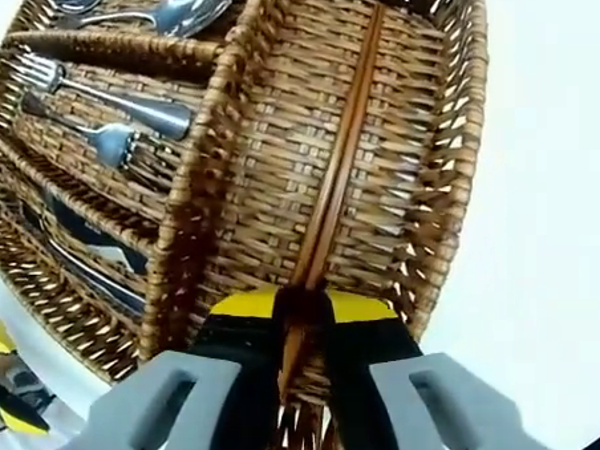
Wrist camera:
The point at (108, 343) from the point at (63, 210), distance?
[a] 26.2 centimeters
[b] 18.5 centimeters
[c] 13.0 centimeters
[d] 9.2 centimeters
d

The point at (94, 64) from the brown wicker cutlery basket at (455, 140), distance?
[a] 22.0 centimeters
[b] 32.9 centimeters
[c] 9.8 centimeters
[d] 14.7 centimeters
a

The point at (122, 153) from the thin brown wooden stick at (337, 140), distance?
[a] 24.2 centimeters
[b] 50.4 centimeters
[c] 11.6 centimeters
c

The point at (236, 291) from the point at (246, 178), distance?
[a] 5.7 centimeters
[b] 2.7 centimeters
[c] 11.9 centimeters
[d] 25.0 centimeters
a

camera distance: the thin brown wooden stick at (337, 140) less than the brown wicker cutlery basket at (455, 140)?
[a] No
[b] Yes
a

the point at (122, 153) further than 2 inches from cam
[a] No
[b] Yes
b

